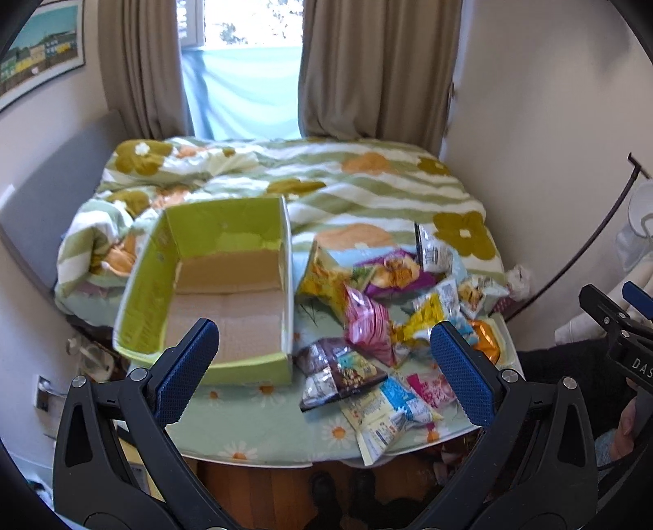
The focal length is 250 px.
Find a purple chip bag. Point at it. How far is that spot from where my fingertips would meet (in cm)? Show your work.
Where the fingertips would meet: pixel (324, 315), depth ~ 13.1 cm
Purple chip bag: pixel (398, 273), depth ~ 43.1 cm
Forward = object depth - fingertip depth = 43.1 - 13.1 = 30.0 cm
Right of the fingertips ~ 12.9 cm
Down from the fingertips ~ 0.7 cm
Straight-line distance = sqrt(forward**2 + right**2 + down**2) = sqrt(30.0**2 + 12.9**2 + 0.7**2) = 32.7 cm
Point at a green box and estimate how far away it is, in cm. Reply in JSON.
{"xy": [216, 260], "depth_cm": 50.7}
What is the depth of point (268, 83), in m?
1.298
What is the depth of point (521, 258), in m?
0.865
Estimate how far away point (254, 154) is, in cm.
111.1
